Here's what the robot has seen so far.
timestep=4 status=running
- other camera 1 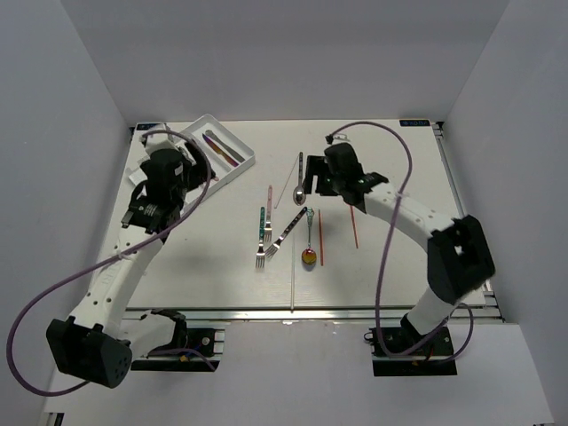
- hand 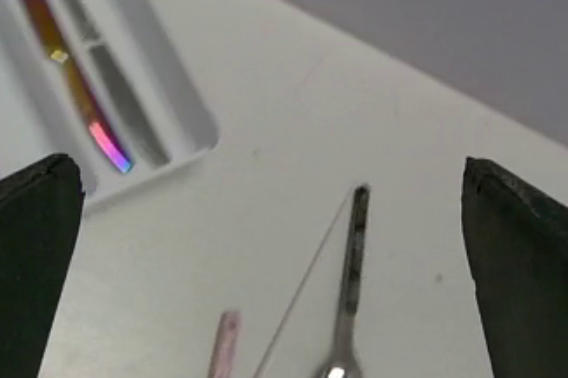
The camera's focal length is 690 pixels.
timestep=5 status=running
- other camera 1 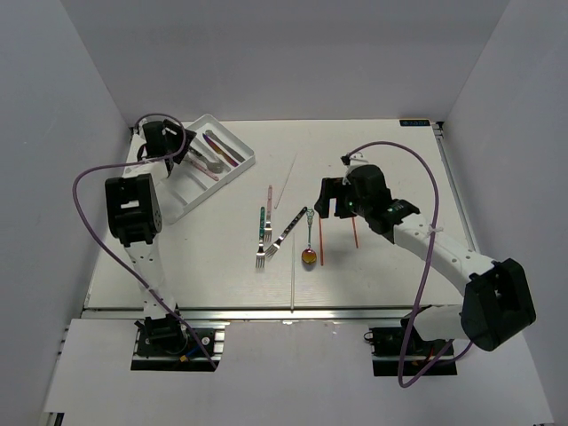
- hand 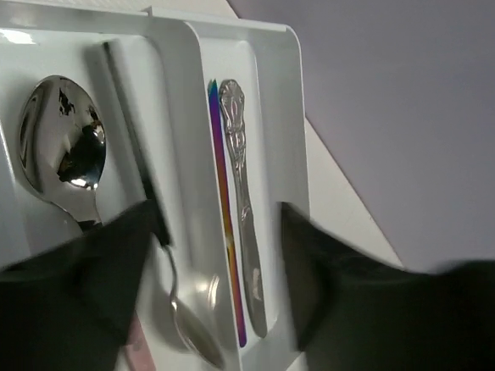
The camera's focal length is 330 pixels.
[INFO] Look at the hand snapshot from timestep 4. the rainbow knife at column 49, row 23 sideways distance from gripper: left by 17.7 cm
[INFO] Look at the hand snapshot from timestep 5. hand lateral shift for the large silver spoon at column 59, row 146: left by 6.9 cm
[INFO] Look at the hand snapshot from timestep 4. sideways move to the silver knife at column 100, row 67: left by 14.1 cm
